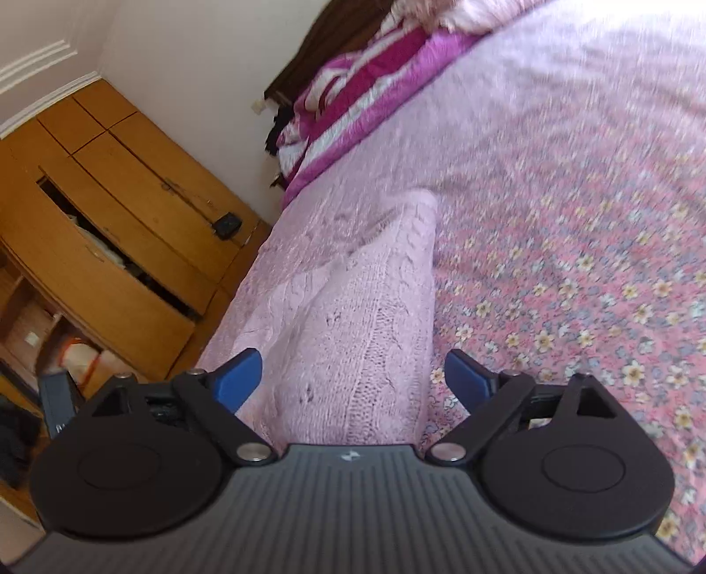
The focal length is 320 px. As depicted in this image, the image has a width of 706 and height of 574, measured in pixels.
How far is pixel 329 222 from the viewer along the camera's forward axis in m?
0.682

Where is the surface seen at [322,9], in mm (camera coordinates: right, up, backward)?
(-183, 1639, -1531)

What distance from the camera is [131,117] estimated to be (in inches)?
83.53

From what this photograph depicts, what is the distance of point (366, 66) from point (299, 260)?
1243 mm

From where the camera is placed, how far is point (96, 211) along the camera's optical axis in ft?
5.532

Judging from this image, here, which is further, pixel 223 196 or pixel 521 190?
pixel 223 196

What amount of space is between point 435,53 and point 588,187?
954 millimetres

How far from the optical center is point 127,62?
6.081 feet

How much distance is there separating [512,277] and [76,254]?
2164 mm

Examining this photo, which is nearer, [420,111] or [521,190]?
[521,190]

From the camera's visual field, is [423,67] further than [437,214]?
Yes

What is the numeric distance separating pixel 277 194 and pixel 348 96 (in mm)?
1318

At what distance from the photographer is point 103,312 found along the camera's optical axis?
1536mm

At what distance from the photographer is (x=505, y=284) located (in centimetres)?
17.9

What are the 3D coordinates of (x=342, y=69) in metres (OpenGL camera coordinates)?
(-0.051, 1.111, -1.533)

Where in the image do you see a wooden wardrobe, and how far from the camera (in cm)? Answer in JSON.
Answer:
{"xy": [110, 198], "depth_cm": 179.6}

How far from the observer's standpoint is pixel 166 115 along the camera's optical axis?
2236mm

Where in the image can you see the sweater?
[366, 309]

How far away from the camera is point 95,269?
5.005 feet
